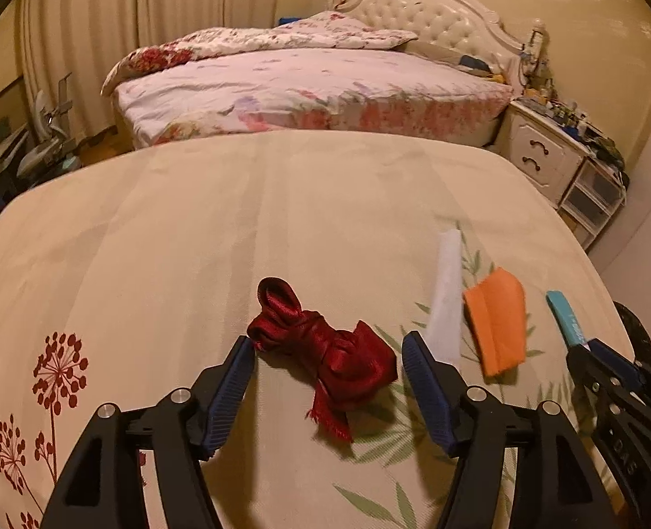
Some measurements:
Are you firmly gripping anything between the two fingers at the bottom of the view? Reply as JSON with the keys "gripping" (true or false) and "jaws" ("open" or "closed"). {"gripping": false, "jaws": "open"}
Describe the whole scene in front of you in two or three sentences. A table covered with a cream cloth printed with plants holds a knotted dark red piece of fabric, a white strip, a folded orange item and a small teal item. Black gripper fingers reach in from the bottom, and part of another black gripper shows at the right edge. Behind the table are a bed with floral bedding, a tufted headboard and a pale bedside cabinet with things on top.
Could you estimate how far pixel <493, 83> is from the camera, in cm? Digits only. 107.6
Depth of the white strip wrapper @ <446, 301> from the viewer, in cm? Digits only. 13.6
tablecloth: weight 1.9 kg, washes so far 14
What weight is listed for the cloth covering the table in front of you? 1.9 kg
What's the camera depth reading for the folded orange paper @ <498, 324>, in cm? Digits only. 12.4
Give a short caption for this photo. Small colourful items on a bedroom table
